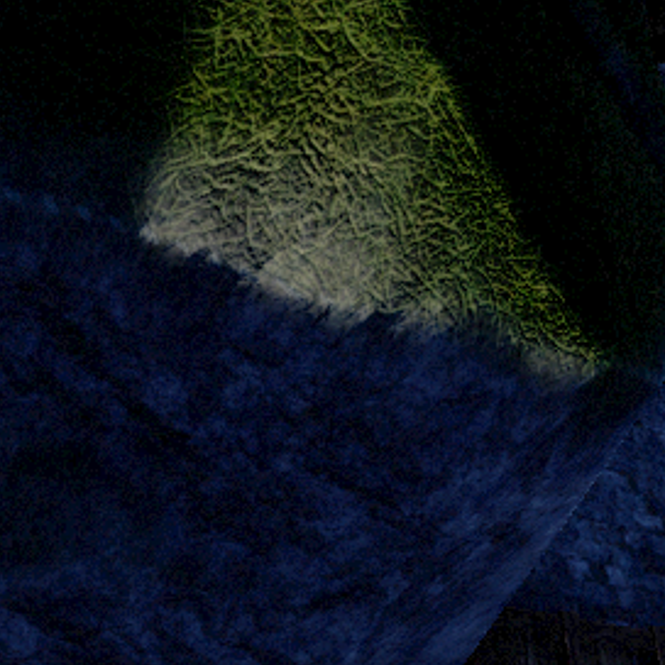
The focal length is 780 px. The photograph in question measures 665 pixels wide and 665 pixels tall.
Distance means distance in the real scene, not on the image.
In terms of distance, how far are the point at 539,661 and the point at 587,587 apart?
2.98ft

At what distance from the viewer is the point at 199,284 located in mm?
3247

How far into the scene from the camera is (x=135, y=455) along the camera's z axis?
390 cm

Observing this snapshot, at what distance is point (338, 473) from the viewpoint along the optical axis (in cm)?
386

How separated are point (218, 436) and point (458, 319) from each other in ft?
4.04

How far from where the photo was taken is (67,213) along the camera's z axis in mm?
3057

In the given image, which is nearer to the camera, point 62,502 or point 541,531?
point 62,502

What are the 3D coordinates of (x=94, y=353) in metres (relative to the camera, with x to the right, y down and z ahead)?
(-1.06, 0.07, 3.53)

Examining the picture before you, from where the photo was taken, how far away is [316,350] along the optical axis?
3.40 m

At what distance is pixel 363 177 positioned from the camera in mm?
3195

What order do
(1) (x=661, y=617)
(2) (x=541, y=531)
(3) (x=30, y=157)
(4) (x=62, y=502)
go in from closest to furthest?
1. (3) (x=30, y=157)
2. (4) (x=62, y=502)
3. (2) (x=541, y=531)
4. (1) (x=661, y=617)

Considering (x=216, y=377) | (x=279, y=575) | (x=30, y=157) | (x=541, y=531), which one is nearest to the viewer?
(x=30, y=157)

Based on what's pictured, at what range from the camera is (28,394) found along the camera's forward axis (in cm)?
368

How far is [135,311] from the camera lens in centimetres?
337

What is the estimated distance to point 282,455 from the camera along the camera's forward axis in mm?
3754

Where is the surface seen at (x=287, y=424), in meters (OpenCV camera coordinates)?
(-0.21, 0.38, 3.64)

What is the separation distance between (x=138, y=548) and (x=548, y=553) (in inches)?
185

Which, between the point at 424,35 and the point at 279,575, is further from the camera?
the point at 279,575

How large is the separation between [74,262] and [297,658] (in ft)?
9.11

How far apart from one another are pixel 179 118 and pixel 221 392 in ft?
4.06

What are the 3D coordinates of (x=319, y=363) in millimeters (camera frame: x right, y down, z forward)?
(-61, 106, 3440)

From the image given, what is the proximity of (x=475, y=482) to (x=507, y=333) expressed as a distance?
0.90m

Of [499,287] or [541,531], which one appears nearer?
[499,287]
